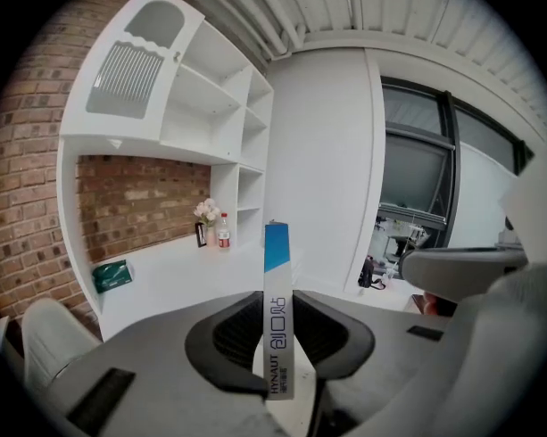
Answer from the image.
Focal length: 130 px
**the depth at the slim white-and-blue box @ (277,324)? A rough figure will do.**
83 mm

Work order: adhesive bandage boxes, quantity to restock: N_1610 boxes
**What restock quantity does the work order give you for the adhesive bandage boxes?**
The work order gives a restock quantity of N_1610 boxes.

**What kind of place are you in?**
You are in a room with a brick wall, a white desk unit and a window.

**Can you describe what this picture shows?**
A gripper holds up a slim white-and-blue box in front of a white desk with shelves, where a bottle, some flowers and a green packet sit near a brick wall.

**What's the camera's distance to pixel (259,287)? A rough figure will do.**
507 mm

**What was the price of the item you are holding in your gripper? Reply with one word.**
Unknown

